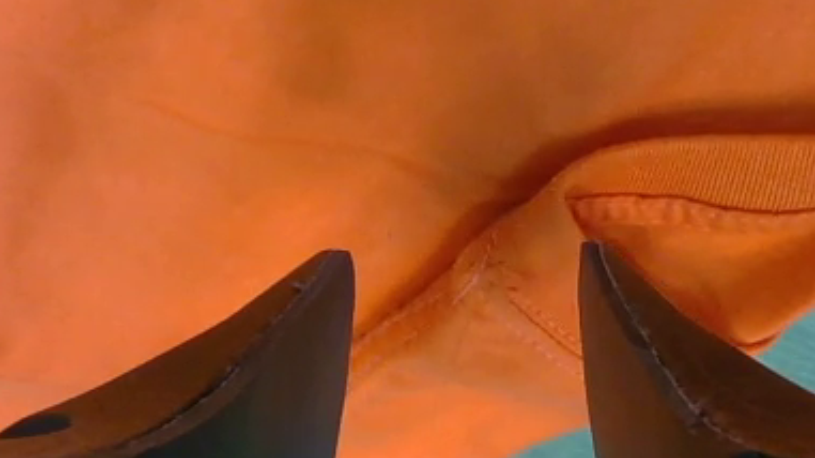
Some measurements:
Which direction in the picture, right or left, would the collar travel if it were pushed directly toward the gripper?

left

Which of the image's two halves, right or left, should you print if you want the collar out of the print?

left

